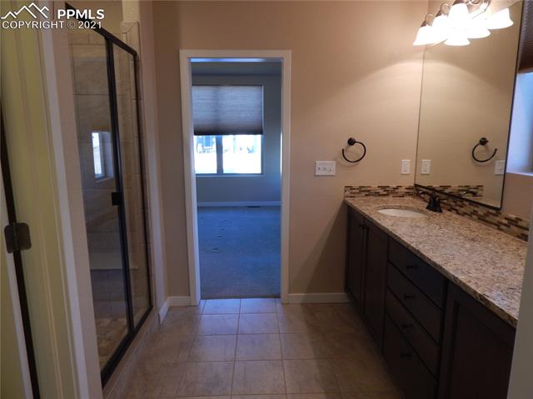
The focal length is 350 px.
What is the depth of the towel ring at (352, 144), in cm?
281.2
